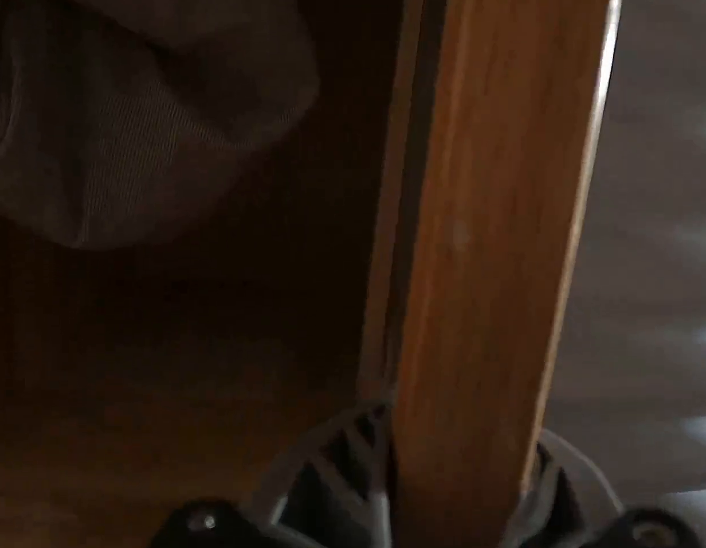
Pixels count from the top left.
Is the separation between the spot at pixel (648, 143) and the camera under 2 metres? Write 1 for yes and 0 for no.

1

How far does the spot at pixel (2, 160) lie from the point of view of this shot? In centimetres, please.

roughly 17.9 centimetres

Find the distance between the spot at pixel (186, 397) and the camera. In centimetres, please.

roughly 26.0 centimetres

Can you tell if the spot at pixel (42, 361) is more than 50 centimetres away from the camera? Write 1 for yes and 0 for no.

0

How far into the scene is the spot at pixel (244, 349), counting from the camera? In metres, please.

roughly 0.306 metres

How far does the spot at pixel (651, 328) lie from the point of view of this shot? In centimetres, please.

roughly 111.8 centimetres

